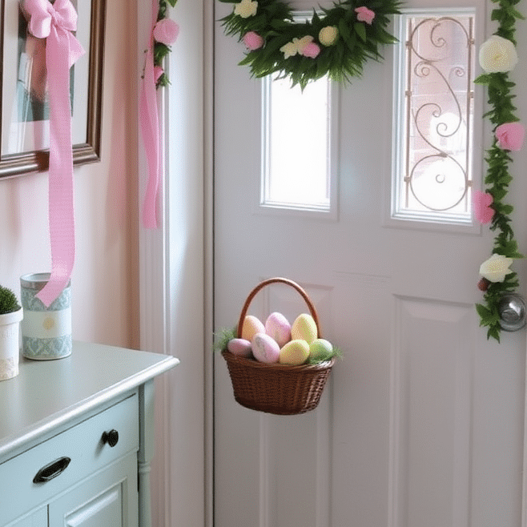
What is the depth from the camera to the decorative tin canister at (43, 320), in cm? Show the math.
Opposite edges: (45, 272), (48, 360)
Physical size across the view ≈ 18.1 cm
Size in the image = sqrt((48 - 45)^2 + (360 - 272)^2) = 88 px
Focal length ≈ 1110 px
Distance = focal length * physical size / size in the image = 1110 * 18.1 / 88 = 228.3 cm
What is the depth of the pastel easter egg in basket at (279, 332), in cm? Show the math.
Opposite edges: (267, 316), (290, 341)
Physical size across the view ≈ 7.7 cm
Size in the image = sqrt((290 - 267)^2 + (341 - 316)^2) = 34 px
Distance = focal length * physical size / size in the image = 1110 * 7.7 / 34 = 251.4 cm
